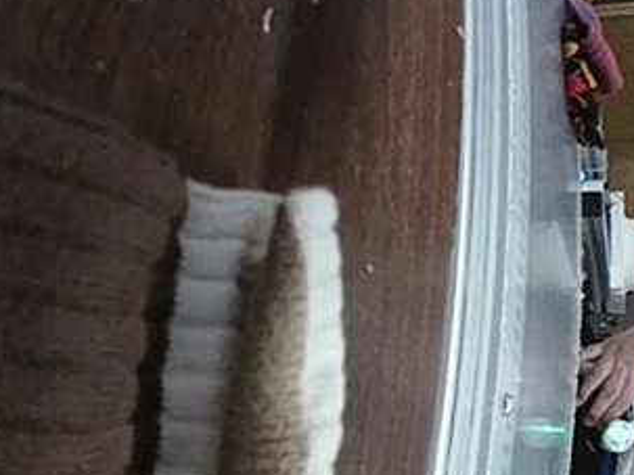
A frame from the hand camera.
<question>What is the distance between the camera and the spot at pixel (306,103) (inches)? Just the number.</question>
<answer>5.4</answer>
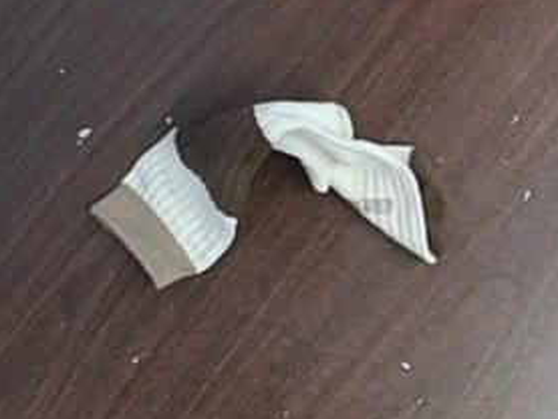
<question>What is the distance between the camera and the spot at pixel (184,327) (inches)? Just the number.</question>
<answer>15.0</answer>
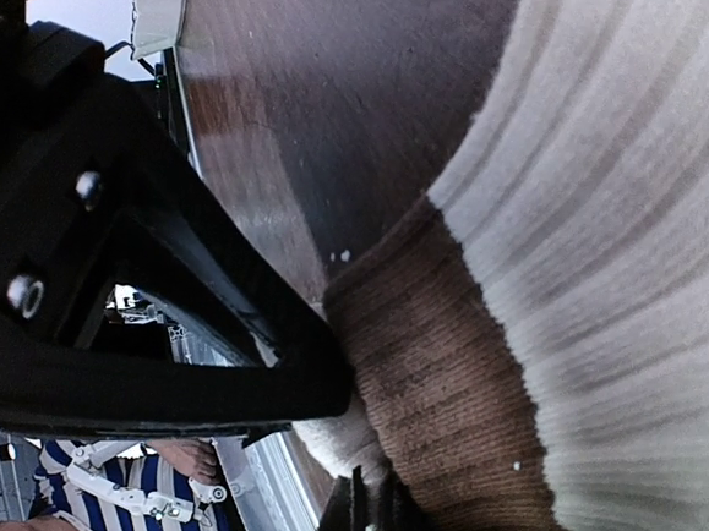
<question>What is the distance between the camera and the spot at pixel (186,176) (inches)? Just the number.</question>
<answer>2.9</answer>
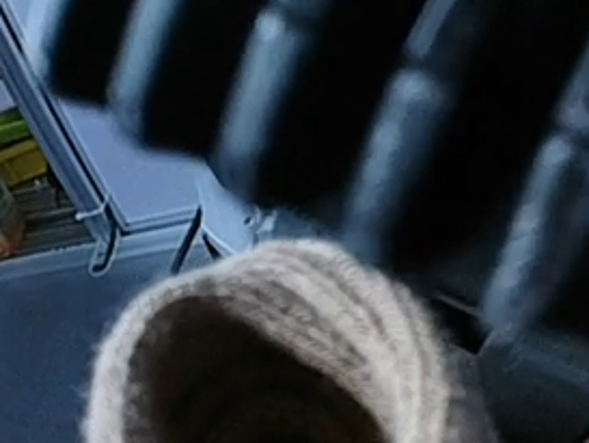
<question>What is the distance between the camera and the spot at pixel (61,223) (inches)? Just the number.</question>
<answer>35.0</answer>
